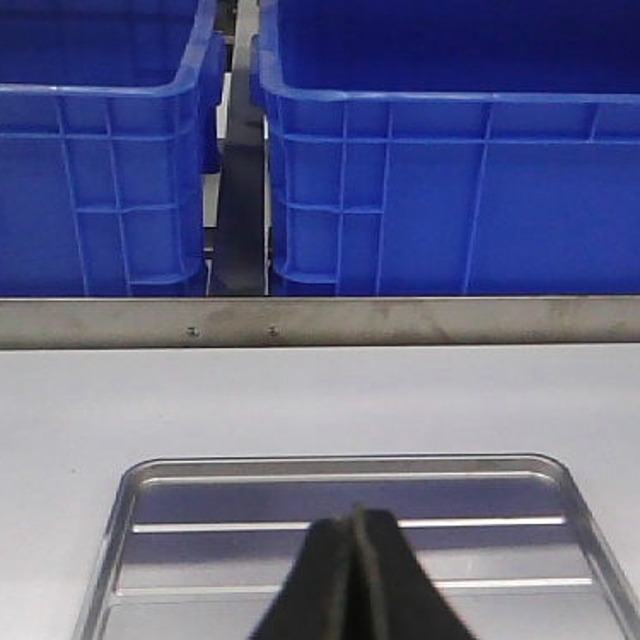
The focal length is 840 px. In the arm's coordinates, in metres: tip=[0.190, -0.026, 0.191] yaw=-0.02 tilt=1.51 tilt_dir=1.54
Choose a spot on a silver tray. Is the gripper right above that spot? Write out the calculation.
Silver tray: at (487, 611)
Spot straight below the gripper: below the image
Gap right in the image: about 0.067 m
Gap up in the image: about 0.197 m
Image right, in the arm's axes = (cos(yaw), sin(yaw)) = (cos(-0.02), sin(-0.02)) = (1.000, -0.020)
Image up, in the arm's axes = (-sin(yaw), cos(yaw)) = (0.020, 1.000)
Move = gap right * image right + gap up * image up = 0.067 * (1.000, -0.020) + 0.197 * (0.020, 1.000) = (0.071, 0.196) m
Target = tip + move = (0.190, -0.026) + (0.071, 0.196) = (0.261, 0.170) m
Length of the move = sqrt(0.071^2 + 0.196^2) = 0.208 m
Lined up (within 0.02 m)? 0.208 >= 0.02, so no
